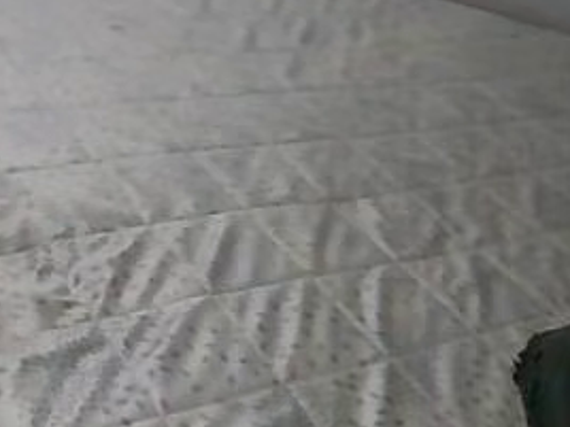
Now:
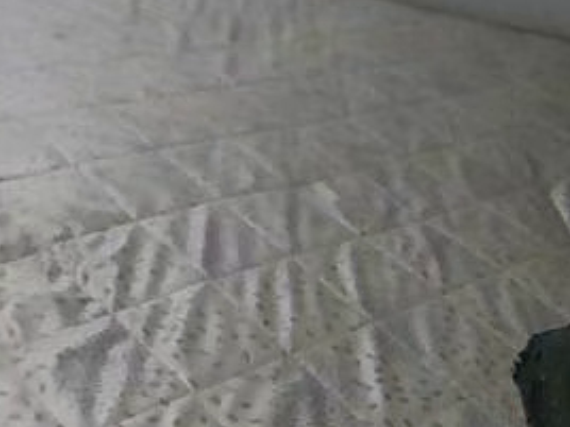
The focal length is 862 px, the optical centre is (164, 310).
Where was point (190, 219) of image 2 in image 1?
[207, 228]
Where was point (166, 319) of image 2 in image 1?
[153, 332]
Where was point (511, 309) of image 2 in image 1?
hidden
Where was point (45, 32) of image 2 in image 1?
[102, 24]
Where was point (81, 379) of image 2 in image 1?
[42, 388]
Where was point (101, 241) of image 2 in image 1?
[103, 242]
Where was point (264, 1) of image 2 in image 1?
[349, 4]
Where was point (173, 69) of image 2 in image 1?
[229, 69]
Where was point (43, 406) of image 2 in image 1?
out of view
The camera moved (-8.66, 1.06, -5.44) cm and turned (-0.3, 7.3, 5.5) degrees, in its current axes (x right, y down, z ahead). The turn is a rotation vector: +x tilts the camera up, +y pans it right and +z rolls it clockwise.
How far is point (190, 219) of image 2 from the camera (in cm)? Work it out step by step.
Same point in image 1: (207, 228)
Lens distortion: small
Corrected for the turn = (207, 228) rotated by (0.3, -7.3, -5.5) degrees = (89, 225)
Shift in x = 89 − 190 = -101 px
Pixels from centre = 89 − 164 = -75 px
Depth = (focal length × move right − pixels from centre × move ahead) ÷ shift = (862 × (-8.66) − (-75) × (-5.44)) ÷ (-101) = (-7464.92 − 408) ÷ (-101) = -7872.92 ÷ (-101) = 77.9 cm
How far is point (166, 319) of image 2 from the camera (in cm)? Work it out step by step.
Same point in image 1: (153, 332)
Lens distortion: small
Corrected for the turn = (153, 332) rotated by (0.3, -7.3, -5.5) degrees = (45, 334)
Shift in x = 45 − 166 = -121 px
Pixels from centre = 45 − 164 = -119 px
Depth = (focal length × move right − pixels from centre × move ahead) ÷ shift = (862 × (-8.66) − (-119) × (-5.44)) ÷ (-121) = (-7464.92 − 647.36) ÷ (-121) = -8112.28 ÷ (-121) = 67.0 cm
